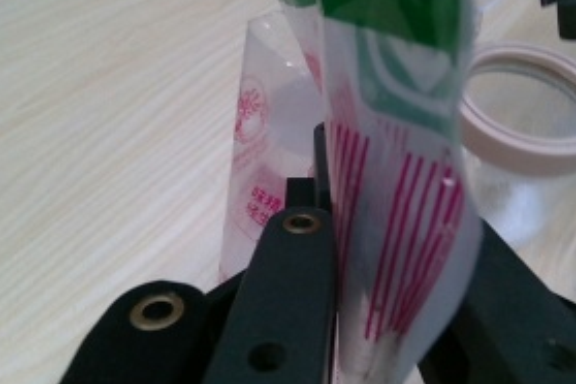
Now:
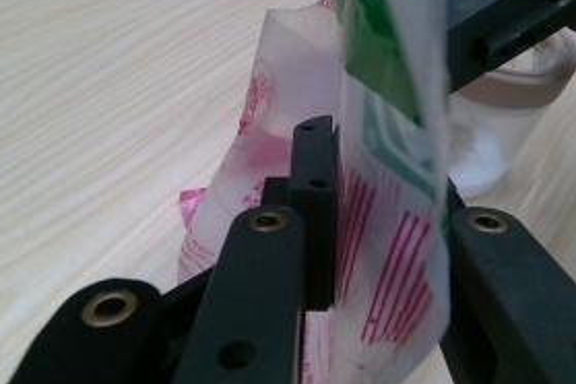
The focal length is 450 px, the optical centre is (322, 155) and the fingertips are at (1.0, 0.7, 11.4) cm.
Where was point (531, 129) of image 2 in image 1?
[567, 187]
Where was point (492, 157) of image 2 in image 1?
[530, 209]
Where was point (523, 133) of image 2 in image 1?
[559, 194]
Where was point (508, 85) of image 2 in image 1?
[540, 156]
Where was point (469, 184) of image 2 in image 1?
[509, 235]
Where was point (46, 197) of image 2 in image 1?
[91, 275]
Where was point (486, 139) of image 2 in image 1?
[523, 193]
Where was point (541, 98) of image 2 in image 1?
[575, 165]
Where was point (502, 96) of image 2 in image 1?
[534, 165]
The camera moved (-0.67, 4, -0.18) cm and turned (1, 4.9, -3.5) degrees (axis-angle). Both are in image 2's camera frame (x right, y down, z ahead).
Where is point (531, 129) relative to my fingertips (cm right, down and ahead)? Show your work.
Same point in image 1: (567, 187)
Lens distortion: small
Corrected for the turn = (567, 187) rotated by (-1, -4.9, 3.5) degrees = (517, 207)
Shift in y = 207 − 129 = 78 px
Pixels from centre = 207 − 155 = 52 px
Depth = (focal length × move down − pixels from centre × move ahead) / shift = (450 × 4 − 52 × (-0.18)) / 78 = (1800 − (-9.36)) / 78 = 1809.36 / 78 = 23.2 cm
Right of the camera = (x − centre x) × depth / focal length = (531 − 322) × 23.2 / 450 = 10.8 cm
Down from the camera = (y − centre y) × depth / focal length = (129 − 155) × 23.2 / 450 = -1.3 cm
From the fingertips = (right, down, depth) − fingertips = (10.8, -1.3, 23.2) − (1.0, 0.7, 11.4) = (9.8, -2.0, 11.8) cm
If I closed now, would that point be between the fingertips? no
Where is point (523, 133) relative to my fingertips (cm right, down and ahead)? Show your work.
Same point in image 1: (559, 194)
Lens distortion: small
Corrected for the turn = (559, 194) rotated by (-1, -4.9, 3.5) degrees = (509, 213)
Shift in y = 213 − 133 = 80 px
Pixels from centre = 213 − 155 = 58 px
Depth = (focal length × move down − pixels from centre × move ahead) / shift = (450 × 4 − 58 × (-0.18)) / 80 = (1800 − (-10.44)) / 80 = 1810.44 / 80 = 22.6 cm
Right of the camera = (x − centre x) × depth / focal length = (523 − 322) × 22.6 / 450 = 10.1 cm
Down from the camera = (y − centre y) × depth / focal length = (133 − 155) × 22.6 / 450 = -1.1 cm
From the fingertips = (right, down, depth) − fingertips = (10.1, -1.1, 22.6) − (1.0, 0.7, 11.4) = (9.1, -1.8, 11.2) cm
If I closed now, would that point be between the fingertips? no
